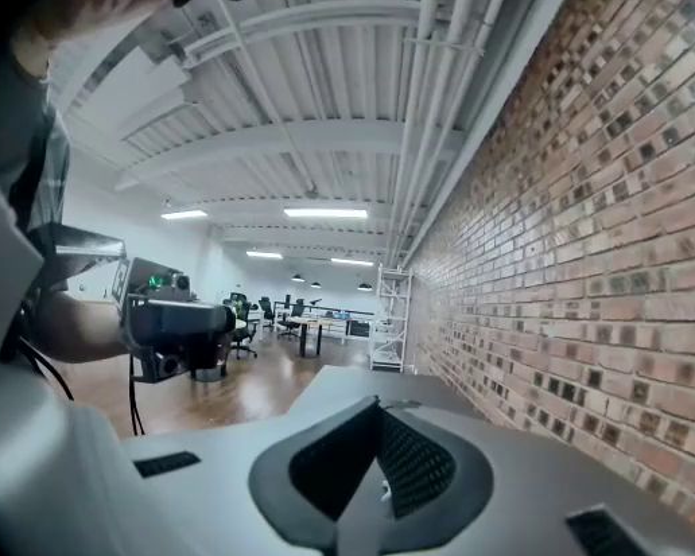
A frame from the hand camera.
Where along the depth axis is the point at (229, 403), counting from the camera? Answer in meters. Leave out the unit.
1.915
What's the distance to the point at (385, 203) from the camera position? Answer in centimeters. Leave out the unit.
350.7
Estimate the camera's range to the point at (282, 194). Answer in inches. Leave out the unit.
144.0
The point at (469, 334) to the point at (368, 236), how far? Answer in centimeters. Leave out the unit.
397.8
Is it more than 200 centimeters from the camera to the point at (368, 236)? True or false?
true
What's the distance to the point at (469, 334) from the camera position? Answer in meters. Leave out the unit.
1.098
